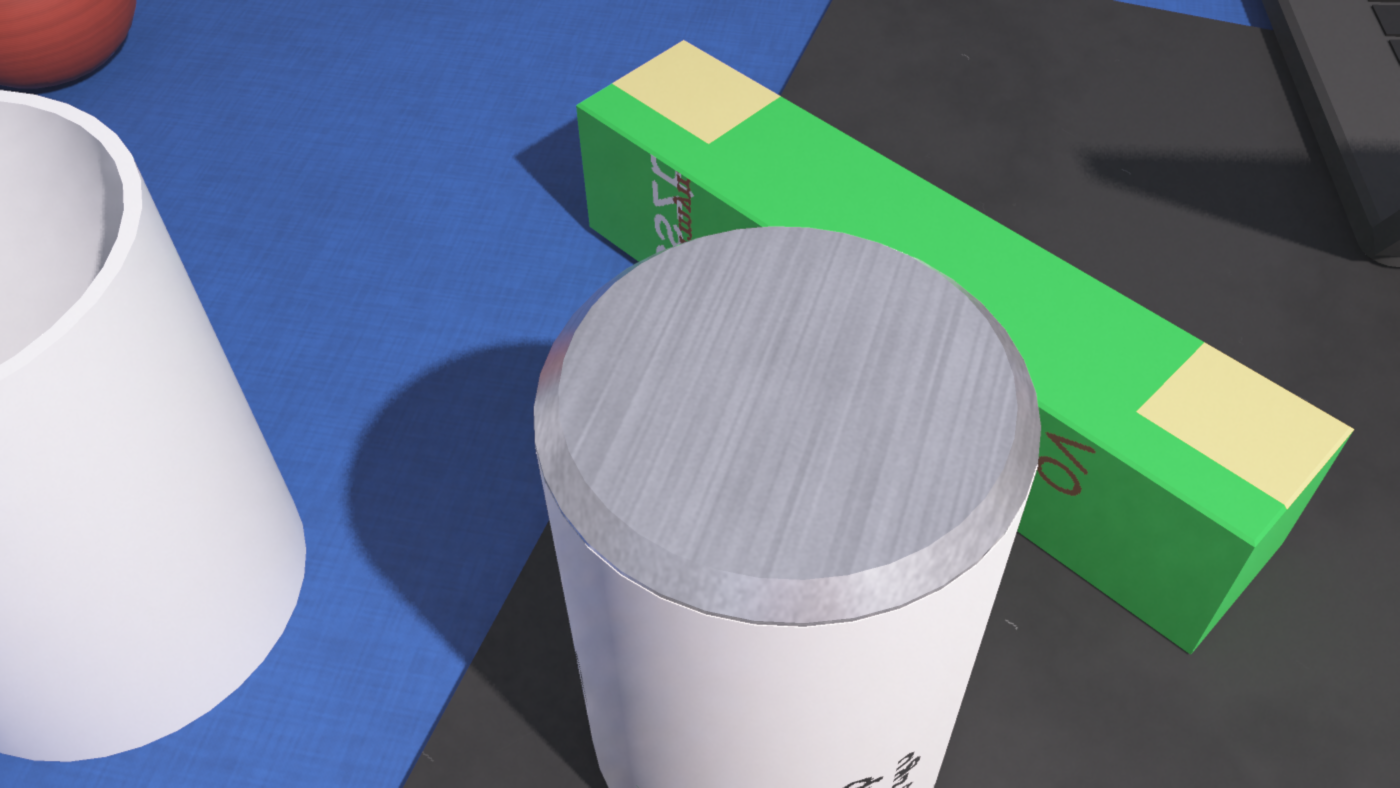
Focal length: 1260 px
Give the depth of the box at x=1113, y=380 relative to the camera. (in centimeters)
26.6 cm

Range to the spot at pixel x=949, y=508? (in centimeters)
16.7 cm

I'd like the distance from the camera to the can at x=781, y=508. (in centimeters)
16.8 cm

